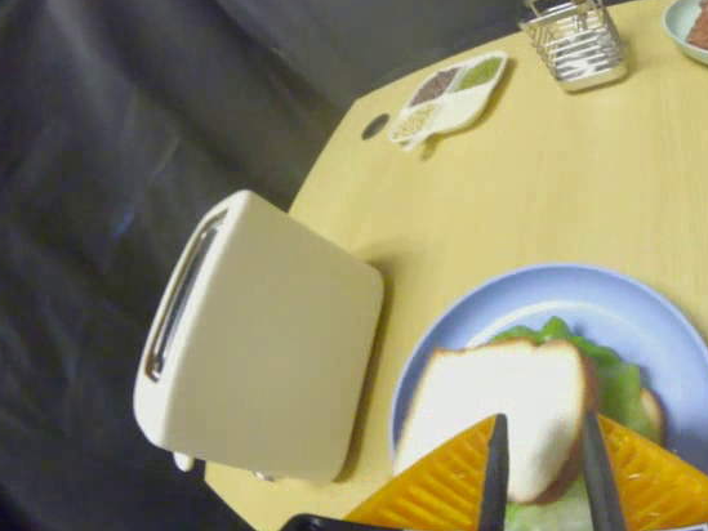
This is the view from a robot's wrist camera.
Distance, point column 333, row 159 to point column 227, row 471? Answer in inches. -> About 21.3 inches, straight-line.
What's the additional depth of point column 395, row 67 compared with point column 225, row 227? Answer in inches. -> 18.5 inches, approximately.
How far does the camera sit from point column 227, row 471? Answer in inches. -> Estimated at 19.0 inches.
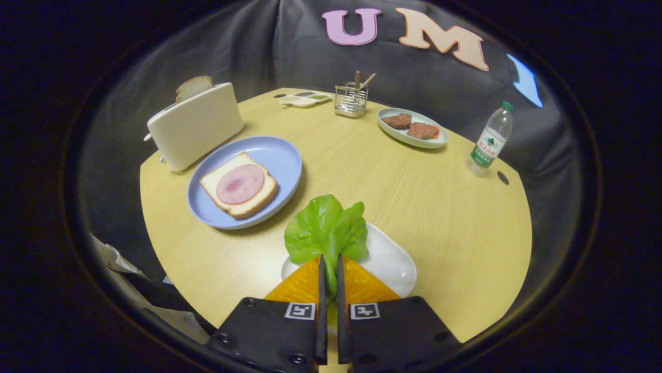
Distance, point column 355, row 296 to point column 433, row 170? Answer in inches. -> About 12.8 inches, straight-line.
How far does the camera sit from point column 265, row 177? Answer in inches. -> Estimated at 9.5 inches.
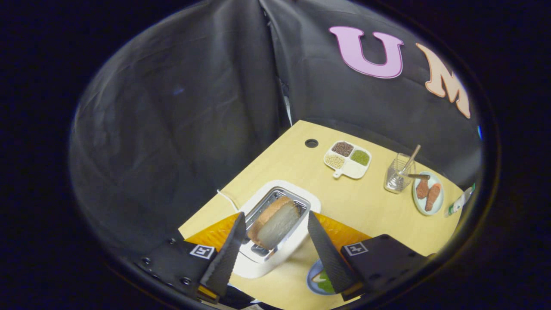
Distance, point column 197, row 107 to point column 282, row 55? Answer in inches. -> About 18.6 inches, straight-line.
How far does the camera sit from point column 286, row 206? Answer in inches. -> Estimated at 6.7 inches.
